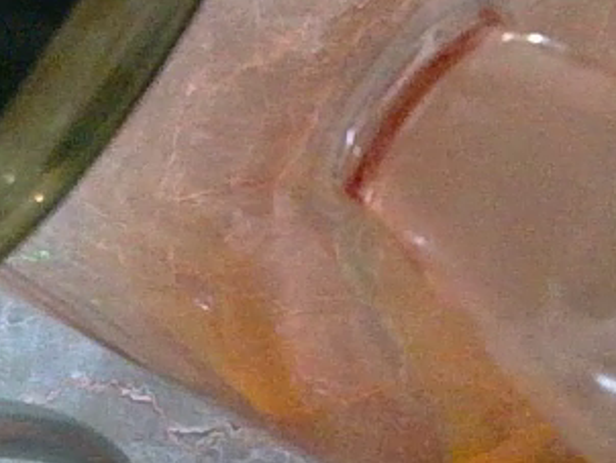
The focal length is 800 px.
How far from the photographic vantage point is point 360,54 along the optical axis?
0.169 m

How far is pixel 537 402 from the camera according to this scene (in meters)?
0.115

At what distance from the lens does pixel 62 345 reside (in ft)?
0.720

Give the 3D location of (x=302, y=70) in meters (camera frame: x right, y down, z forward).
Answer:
(-0.001, -0.036, 0.179)

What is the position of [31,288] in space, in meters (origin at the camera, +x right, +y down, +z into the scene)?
(-0.082, 0.017, 0.240)

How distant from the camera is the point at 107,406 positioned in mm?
194

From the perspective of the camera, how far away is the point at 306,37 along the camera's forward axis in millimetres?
181

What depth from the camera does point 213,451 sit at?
16.2 cm

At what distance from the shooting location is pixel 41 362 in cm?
22.5

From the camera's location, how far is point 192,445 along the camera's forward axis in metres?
0.166

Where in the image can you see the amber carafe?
(502,162)
